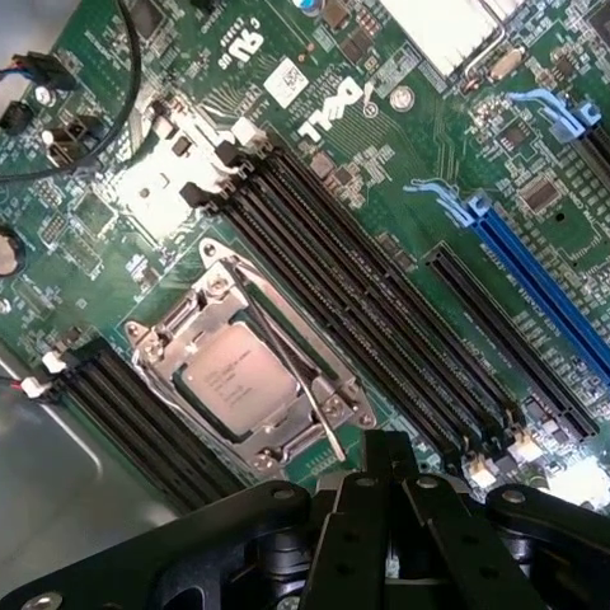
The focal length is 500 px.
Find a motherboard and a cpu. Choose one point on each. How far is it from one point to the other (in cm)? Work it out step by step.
Motherboard: at (449, 164), depth ≈ 17.4 cm
Cpu: at (235, 378), depth ≈ 21.2 cm
Gap across the image ≈ 11.5 cm
Depth gap = 21.2 − 17.4 = 3.8 cm
Distance = √(gap across the image² + depth gap²) = √(11.5² + 3.8²) = 12.1 cm
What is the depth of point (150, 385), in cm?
22.8
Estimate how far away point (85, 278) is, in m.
0.224
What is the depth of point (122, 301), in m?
0.223
